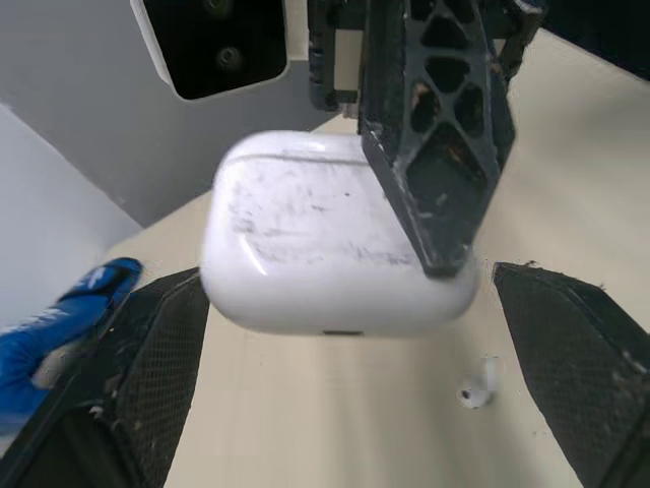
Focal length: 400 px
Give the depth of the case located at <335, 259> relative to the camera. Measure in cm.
around 7.5 cm
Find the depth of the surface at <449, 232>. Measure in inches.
around 2.8 in
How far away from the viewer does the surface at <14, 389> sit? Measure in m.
around 0.347 m
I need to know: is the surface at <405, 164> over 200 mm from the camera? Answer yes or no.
no
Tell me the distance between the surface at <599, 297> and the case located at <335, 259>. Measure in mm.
around 49 mm
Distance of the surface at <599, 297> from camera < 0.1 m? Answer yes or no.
yes
